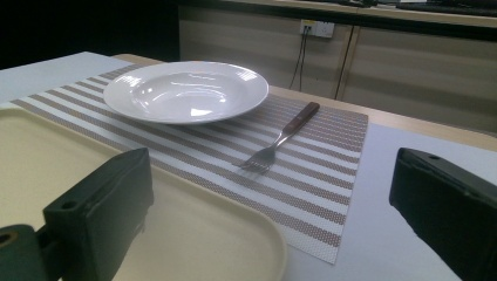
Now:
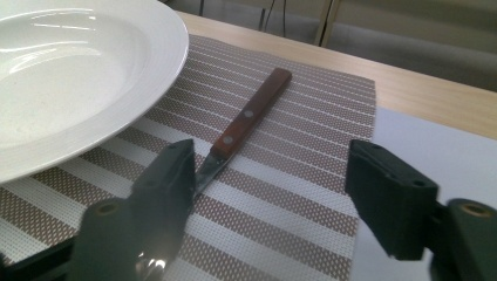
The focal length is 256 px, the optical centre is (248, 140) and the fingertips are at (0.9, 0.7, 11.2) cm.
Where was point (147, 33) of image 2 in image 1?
[246, 83]
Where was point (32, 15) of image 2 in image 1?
[189, 72]
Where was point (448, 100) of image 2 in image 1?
[412, 124]
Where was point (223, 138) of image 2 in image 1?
[288, 125]
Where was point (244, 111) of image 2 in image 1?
[297, 116]
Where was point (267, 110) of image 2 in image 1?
[308, 119]
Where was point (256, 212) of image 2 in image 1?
[309, 153]
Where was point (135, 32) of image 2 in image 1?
[239, 83]
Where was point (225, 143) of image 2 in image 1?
[290, 127]
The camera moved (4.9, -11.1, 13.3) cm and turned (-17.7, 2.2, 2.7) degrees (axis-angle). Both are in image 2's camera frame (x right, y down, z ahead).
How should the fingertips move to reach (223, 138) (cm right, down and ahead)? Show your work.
In image 1: (288, 125)
Lens distortion: small
Corrected for the turn = (288, 125) rotated by (17.7, -2.2, -2.7) degrees = (278, 40)
Parallax in y = 40 - 138 = -98 px
Pixels from centre = 40 - 140 = -100 px
Depth = (focal length × move down - pixels from centre × move ahead) / parallax = (256 × (-11.1) - (-100) × 13.3) / (-98) = (-2841.6 - (-1330)) / (-98) = -1511.6 / (-98) = 15.4 cm
Right of the camera = (x - centre x) × depth / focal length = (223 - 248) × 15.4 / 256 = -1.5 cm
Down from the camera = (y - centre y) × depth / focal length = (138 - 140) × 15.4 / 256 = -0.1 cm
From the fingertips = (right, down, depth) - fingertips = (-1.5, -0.1, 15.4) - (0.9, 0.7, 11.2) = (-2.4, -0.8, 4.2) cm
Between the fingers? no
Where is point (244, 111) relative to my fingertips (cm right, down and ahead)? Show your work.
In image 1: (297, 116)
Lens distortion: small
Corrected for the turn = (297, 116) rotated by (17.7, -2.2, -2.7) degrees = (287, 29)
Parallax in y = 29 - 111 = -82 px
Pixels from centre = 29 - 140 = -111 px
Depth = (focal length × move down - pixels from centre × move ahead) / parallax = (256 × (-11.1) - (-111) × 13.3) / (-82) = (-2841.6 - (-1476.3)) / (-82) = -1365.3 / (-82) = 16.6 cm
Right of the camera = (x - centre x) × depth / focal length = (244 - 248) × 16.6 / 256 = -0.3 cm
Down from the camera = (y - centre y) × depth / focal length = (111 - 140) × 16.6 / 256 = -1.9 cm
From the fingertips = (right, down, depth) - fingertips = (-0.3, -1.9, 16.6) - (0.9, 0.7, 11.2) = (-1.2, -2.6, 5.4) cm
Between the fingers? no
